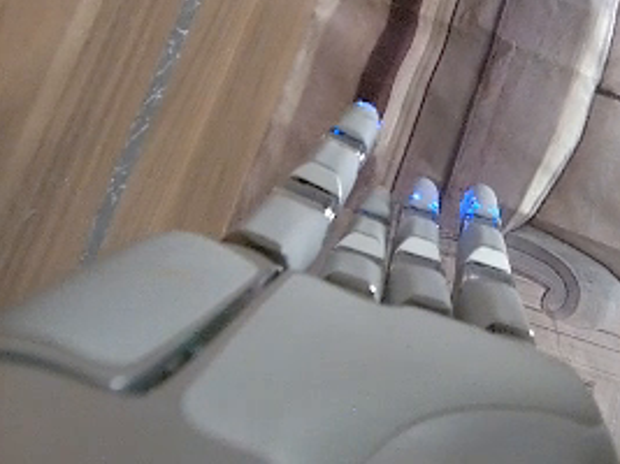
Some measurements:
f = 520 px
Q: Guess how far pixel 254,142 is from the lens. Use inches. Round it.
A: It's roughly 21 inches from the lens.
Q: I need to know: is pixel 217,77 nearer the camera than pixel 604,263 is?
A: yes
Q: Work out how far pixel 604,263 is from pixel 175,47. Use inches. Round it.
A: I get 18 inches.
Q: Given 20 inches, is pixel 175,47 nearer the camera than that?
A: yes
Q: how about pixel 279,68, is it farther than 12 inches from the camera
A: yes
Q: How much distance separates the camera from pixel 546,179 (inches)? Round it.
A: 19 inches or so.
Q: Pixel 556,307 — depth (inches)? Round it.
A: Roughly 22 inches from the viewpoint.
